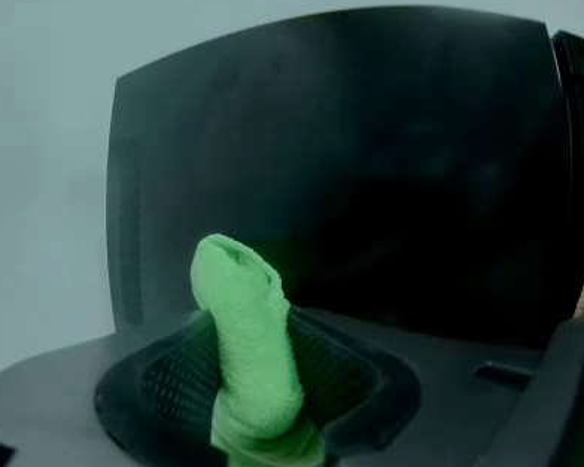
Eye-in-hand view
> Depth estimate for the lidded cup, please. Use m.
No lidded cup visible
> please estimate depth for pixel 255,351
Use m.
~0.10 metres
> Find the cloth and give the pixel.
251,333
